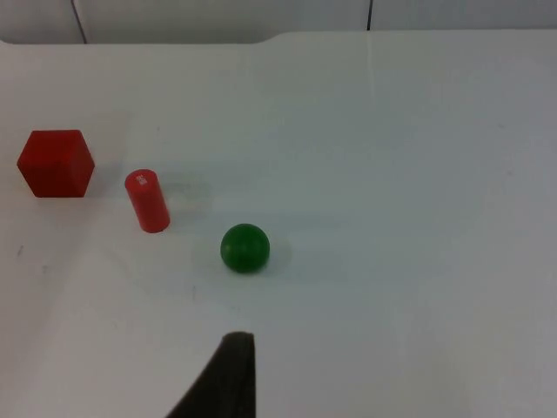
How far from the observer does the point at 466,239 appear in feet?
1.62

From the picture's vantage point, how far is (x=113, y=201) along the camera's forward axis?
0.54 meters

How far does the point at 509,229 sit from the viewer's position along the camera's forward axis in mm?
499

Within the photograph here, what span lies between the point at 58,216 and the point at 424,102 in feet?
1.39

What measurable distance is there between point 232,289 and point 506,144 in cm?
33.9

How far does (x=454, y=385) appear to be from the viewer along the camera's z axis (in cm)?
40.2

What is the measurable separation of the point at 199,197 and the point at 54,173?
140 mm

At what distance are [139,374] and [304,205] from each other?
0.22 metres

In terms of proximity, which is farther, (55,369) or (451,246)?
(451,246)

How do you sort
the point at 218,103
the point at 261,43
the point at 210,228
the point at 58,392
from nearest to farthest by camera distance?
the point at 58,392
the point at 210,228
the point at 218,103
the point at 261,43

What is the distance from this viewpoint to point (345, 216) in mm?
516

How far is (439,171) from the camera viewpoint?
0.55 metres

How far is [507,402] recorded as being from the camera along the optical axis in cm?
39.2

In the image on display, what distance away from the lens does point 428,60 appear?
26.99 inches

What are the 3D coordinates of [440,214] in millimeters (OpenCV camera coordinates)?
(158, -9, 514)

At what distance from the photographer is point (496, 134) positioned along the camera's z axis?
58.7cm

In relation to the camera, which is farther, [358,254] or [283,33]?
[283,33]

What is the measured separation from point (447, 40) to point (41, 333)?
1.983ft

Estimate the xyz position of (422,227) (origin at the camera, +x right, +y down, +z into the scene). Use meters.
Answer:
(0.138, 0.004, 0.504)

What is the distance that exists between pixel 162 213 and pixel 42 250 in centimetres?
11.7

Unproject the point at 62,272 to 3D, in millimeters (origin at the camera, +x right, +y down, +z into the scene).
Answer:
(-195, 44, 483)

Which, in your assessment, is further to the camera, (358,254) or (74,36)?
(74,36)

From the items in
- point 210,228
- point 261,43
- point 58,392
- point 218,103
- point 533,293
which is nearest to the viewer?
point 58,392
